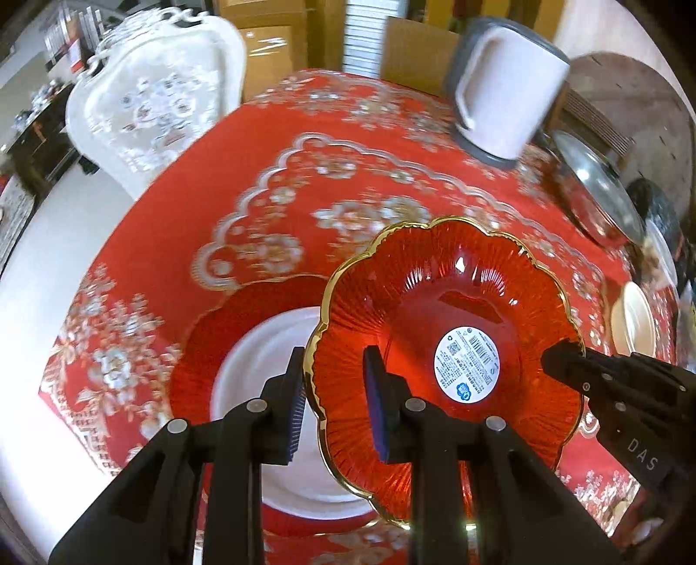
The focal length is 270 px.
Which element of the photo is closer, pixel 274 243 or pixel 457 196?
pixel 274 243

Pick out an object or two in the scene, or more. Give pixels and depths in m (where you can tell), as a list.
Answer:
- white carved chair (157, 100): 0.438 m
- red scalloped glass bowl (448, 313)
- red flowered tablecloth (305, 196): 0.305 m
- lidded steel pan (596, 183)
- white jug (505, 100): 0.258 m
- white plate (261, 374)

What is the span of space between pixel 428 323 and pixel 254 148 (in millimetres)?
347

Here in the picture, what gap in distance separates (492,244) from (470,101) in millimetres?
330

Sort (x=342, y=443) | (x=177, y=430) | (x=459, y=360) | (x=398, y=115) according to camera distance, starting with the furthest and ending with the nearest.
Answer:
1. (x=398, y=115)
2. (x=459, y=360)
3. (x=342, y=443)
4. (x=177, y=430)

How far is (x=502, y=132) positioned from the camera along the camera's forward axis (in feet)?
1.001

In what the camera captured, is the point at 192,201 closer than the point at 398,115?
Yes

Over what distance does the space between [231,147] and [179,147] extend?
400mm

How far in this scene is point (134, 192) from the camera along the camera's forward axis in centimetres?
57.3

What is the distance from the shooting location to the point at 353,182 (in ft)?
1.042

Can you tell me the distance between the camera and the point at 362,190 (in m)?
0.312

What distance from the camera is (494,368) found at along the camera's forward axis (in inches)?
5.07

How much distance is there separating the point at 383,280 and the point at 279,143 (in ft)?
1.042

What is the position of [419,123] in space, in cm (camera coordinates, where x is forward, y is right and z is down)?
(39.5, 15.0, -28.6)

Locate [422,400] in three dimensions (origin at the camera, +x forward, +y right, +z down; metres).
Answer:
(0.079, 0.029, 0.038)

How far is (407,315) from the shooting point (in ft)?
0.464

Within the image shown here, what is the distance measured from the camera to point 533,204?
1.080ft

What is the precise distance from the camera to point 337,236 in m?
0.282
